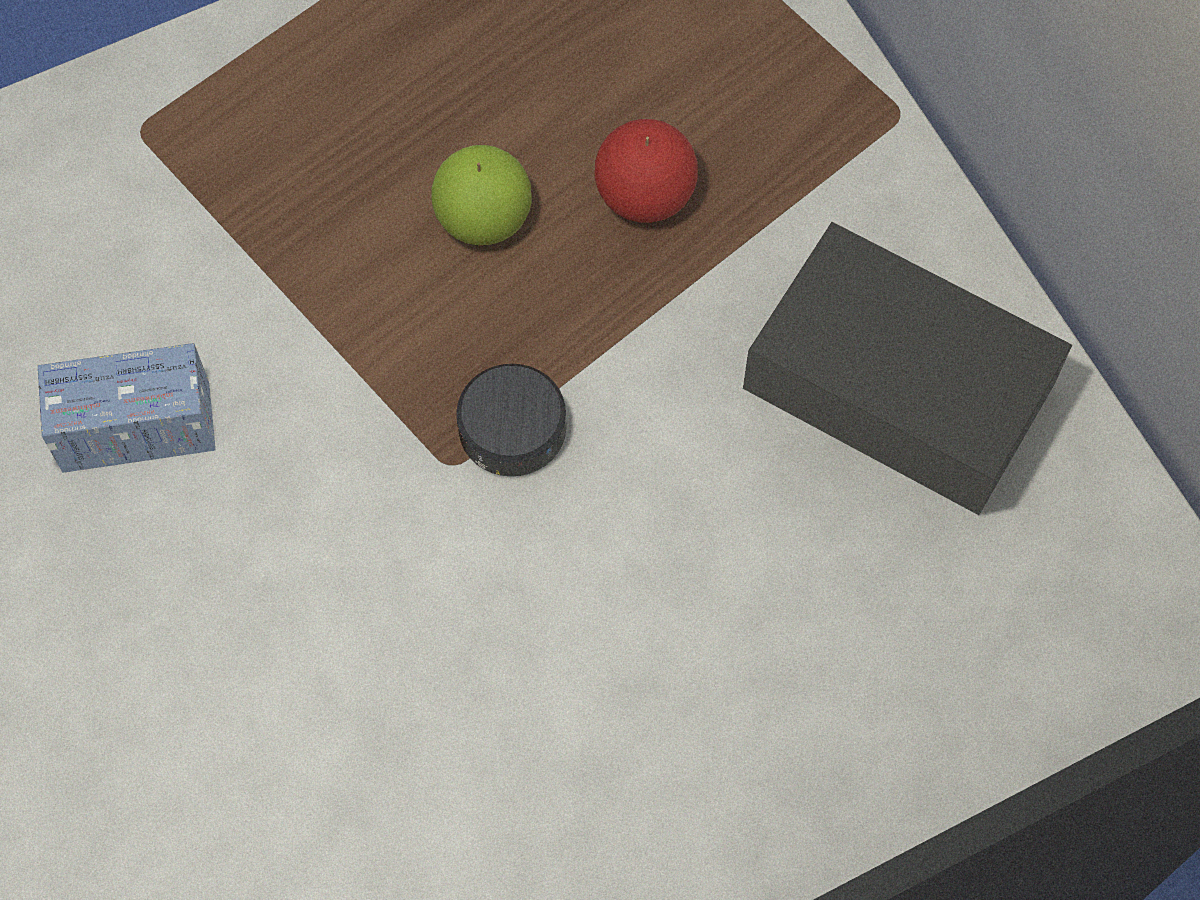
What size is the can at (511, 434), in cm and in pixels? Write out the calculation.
Actual size: about 8.9 cm
Edge pixels: (511, 364), (511, 476)
Apparent size = 476 - 364 = 112 px
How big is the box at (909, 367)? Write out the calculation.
Actual size: about 21.3 cm
Edge pixels: (781, 299), (1027, 431)
Apparent size = sqrt((1027 - 781)^2 + (431 - 299)^2) = 279 px
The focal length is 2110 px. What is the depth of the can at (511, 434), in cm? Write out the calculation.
Depth = focal length * actual size / apparent size = 2110 * 8.9 / 112 = 167.7 cm
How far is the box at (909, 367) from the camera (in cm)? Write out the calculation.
Depth = focal length * actual size / apparent size = 2110 * 21.3 / 279 = 161.1 cm
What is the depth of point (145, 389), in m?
1.60
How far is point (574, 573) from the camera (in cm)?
161.4
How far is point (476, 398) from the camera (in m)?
1.64
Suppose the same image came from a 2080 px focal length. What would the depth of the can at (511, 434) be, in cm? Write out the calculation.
Depth = focal length * actual size / apparent size = 2080 * 8.9 / 112 = 165.3 cm
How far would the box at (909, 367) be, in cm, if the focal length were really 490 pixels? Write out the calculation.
Depth = focal length * actual size / apparent size = 490 * 21.3 / 279 = 37.4 cm
